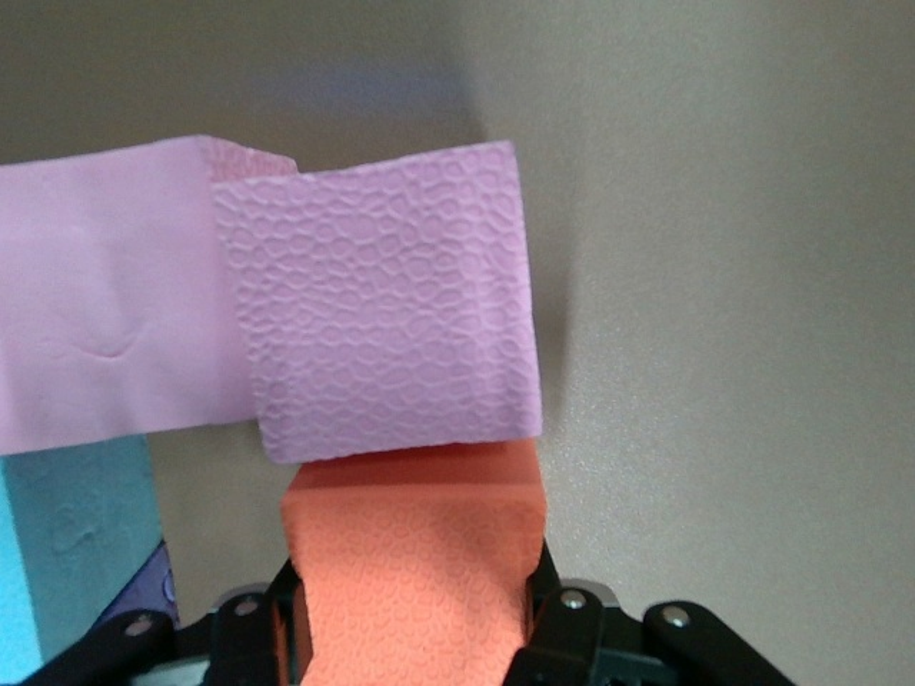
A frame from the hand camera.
Operator: What distance separates the sky-blue block at (80, 528) from the pink block at (382, 282) (inches)?
Robot: I'd say 4.5 inches.
Operator: the pink block at (382, 282), width
Use inches.
Robot: Roughly 2.3 inches.
Operator: i need the depth for the pink block at (382, 282)
Use inches.
Robot: Maybe 4.3 inches.
Operator: Which is at less depth: the orange block at (415, 543) or the sky-blue block at (80, 528)?
Robot: The orange block is in front.
